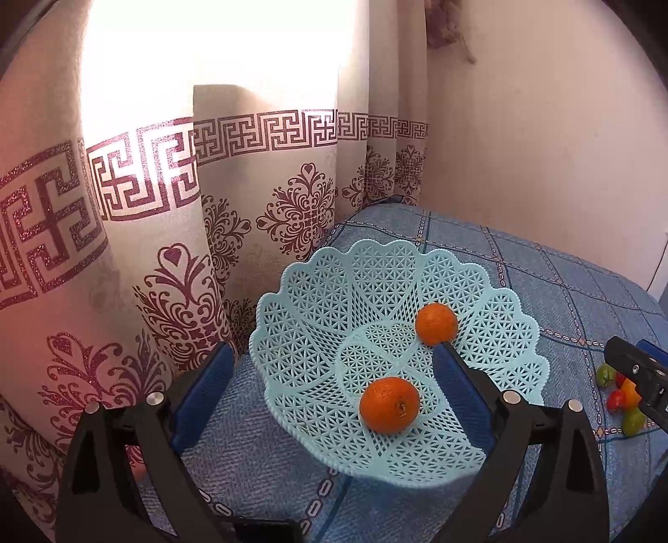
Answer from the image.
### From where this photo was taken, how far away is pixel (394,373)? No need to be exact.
Around 188 millimeters

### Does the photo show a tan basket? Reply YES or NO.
NO

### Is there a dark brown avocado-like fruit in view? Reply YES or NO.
NO

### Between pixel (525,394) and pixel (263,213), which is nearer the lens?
Pixel (525,394)

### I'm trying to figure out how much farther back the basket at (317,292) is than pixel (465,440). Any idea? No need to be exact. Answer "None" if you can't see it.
Around 103 millimeters

